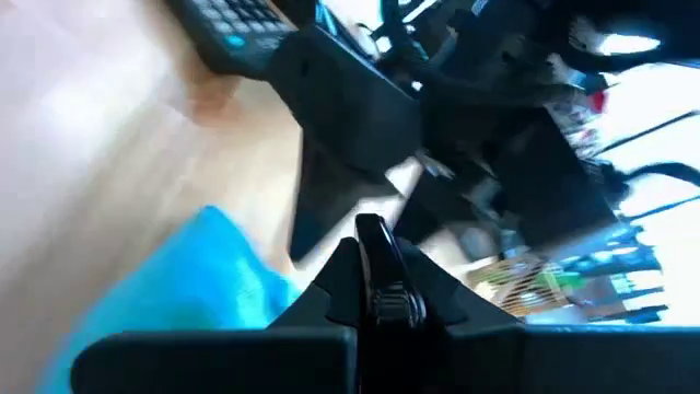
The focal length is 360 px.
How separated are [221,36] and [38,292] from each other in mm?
220

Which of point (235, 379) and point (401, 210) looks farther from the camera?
point (401, 210)

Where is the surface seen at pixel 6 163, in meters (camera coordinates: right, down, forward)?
(-0.160, -0.015, 0.163)

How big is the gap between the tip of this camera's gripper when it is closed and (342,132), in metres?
0.041

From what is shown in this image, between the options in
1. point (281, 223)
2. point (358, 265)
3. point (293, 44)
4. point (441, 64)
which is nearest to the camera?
point (358, 265)

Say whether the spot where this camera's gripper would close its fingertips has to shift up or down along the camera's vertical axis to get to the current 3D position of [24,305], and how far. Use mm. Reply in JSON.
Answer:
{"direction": "down", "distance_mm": 28}

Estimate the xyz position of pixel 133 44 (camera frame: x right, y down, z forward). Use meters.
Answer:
(-0.152, -0.106, 0.246)

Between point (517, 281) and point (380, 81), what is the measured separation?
0.443m

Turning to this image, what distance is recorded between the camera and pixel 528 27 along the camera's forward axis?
148 mm

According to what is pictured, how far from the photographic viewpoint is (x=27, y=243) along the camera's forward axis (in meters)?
0.156

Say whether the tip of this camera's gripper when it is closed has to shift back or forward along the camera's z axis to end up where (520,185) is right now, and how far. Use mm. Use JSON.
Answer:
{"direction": "forward", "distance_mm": 49}

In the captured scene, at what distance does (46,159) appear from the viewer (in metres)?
0.176

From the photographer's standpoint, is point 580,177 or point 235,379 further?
point 580,177

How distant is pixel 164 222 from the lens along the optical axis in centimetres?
20.8

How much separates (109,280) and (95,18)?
0.177 metres

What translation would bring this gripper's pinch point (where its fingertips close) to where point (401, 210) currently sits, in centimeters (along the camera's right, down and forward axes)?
(2.6, -0.8, 13.7)

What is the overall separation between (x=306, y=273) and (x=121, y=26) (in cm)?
22.1

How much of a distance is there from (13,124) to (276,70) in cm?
14.1

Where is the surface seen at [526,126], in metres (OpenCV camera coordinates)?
(0.077, -0.030, 0.154)

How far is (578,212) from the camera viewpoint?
144 mm

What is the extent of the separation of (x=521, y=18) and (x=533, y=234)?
9.3 centimetres

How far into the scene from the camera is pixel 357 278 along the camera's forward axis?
0.077 metres

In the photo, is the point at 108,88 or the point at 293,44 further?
the point at 108,88

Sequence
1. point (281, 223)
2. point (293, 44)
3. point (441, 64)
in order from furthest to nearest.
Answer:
point (281, 223), point (441, 64), point (293, 44)

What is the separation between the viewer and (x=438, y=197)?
23.0 centimetres

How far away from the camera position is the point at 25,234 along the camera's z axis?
0.157 meters

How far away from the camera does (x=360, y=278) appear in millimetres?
78
